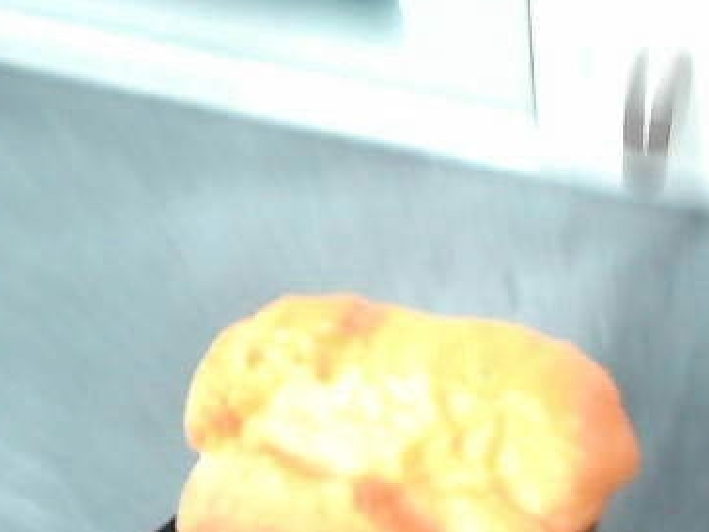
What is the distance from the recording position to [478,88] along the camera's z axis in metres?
0.233

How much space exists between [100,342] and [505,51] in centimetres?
17.2

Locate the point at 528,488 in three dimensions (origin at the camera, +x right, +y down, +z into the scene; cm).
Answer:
(1.8, 2.3, 8.9)

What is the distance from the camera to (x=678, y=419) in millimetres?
249

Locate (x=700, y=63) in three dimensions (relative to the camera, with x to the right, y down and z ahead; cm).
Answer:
(7.3, -4.3, 18.9)

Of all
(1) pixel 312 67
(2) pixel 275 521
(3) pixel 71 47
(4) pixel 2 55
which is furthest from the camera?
(4) pixel 2 55

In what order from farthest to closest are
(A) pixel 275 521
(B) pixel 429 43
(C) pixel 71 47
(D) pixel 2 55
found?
(D) pixel 2 55 > (C) pixel 71 47 > (B) pixel 429 43 > (A) pixel 275 521

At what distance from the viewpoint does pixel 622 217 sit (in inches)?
11.02

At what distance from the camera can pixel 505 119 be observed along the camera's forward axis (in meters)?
0.240

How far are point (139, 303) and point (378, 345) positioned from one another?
0.732 ft

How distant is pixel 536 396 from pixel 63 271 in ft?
0.853

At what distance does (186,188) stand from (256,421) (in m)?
0.238

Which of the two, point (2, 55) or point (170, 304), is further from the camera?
point (2, 55)

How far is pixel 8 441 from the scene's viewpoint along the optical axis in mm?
296

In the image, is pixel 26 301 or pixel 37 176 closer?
pixel 26 301

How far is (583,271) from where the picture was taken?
275 millimetres

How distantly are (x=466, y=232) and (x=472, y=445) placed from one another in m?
0.202

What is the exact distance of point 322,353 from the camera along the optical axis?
0.319ft

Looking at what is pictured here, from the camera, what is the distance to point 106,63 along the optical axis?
1.027 ft

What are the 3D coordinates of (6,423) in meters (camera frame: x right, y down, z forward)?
(-0.118, 0.054, 0.299)

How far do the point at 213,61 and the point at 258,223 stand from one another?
0.059m

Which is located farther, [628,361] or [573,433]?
[628,361]

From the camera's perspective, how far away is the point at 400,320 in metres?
0.103
